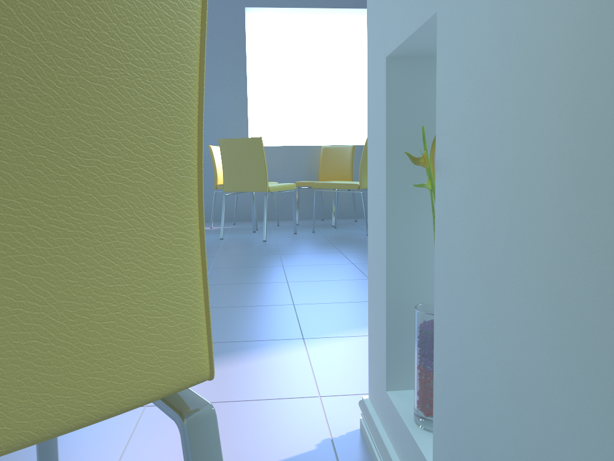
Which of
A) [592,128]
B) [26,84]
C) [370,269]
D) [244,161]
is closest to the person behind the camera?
[26,84]

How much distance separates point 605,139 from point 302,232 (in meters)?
3.81

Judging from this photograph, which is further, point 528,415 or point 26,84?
point 528,415

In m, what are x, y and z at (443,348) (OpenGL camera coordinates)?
(0.14, -0.12, -0.55)

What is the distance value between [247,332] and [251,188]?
2.17m

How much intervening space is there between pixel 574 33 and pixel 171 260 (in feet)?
0.88

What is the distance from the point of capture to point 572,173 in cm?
32

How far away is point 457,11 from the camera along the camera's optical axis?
0.49 meters

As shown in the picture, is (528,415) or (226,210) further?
(226,210)

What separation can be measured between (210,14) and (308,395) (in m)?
4.52

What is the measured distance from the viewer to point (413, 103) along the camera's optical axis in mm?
765

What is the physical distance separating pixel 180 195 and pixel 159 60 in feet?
0.25

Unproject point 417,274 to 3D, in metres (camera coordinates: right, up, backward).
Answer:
(0.16, -0.06, -0.79)

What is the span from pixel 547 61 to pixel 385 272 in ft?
1.59

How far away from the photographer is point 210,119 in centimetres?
497

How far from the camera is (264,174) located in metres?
3.60

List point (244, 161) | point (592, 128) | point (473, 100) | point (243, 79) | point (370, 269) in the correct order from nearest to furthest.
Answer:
point (592, 128), point (473, 100), point (370, 269), point (244, 161), point (243, 79)

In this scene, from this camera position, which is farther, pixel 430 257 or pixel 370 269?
pixel 370 269

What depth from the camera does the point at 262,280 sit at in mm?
2306

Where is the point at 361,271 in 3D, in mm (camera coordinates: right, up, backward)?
(254, -190, -2460)

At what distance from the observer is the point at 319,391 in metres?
1.13

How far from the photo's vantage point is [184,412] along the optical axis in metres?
0.33

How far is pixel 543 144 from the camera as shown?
35 centimetres
